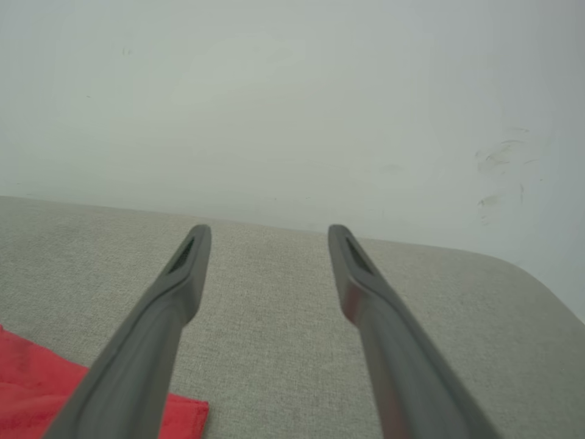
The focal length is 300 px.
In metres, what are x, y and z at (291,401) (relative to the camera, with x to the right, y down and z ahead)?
(-0.001, 0.142, 0.232)

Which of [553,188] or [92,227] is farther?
[553,188]

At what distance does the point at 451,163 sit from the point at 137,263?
23.43 inches

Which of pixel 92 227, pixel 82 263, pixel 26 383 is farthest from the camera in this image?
pixel 92 227

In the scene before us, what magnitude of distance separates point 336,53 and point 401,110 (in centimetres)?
16.0

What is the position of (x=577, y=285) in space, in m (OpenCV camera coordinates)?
(0.664, 0.154, 0.723)

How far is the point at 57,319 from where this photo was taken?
26.6cm

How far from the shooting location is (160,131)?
614mm

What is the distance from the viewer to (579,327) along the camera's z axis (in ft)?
1.21

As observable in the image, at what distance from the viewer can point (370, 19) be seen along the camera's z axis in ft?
1.68

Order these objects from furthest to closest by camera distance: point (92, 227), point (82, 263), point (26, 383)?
point (92, 227)
point (82, 263)
point (26, 383)

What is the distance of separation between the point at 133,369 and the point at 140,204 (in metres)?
0.72

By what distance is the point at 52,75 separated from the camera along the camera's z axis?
574 mm

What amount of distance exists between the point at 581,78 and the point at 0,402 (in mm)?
882

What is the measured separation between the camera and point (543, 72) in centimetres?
53.6

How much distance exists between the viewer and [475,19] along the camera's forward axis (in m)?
0.51

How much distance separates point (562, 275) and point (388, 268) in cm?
57.9

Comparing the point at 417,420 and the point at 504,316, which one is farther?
the point at 504,316

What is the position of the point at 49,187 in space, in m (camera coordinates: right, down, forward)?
(-0.622, -0.082, 0.696)

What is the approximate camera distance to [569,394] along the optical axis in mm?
276

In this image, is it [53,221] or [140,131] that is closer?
[53,221]

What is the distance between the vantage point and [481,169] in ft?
2.03

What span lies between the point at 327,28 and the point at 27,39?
61.1 centimetres
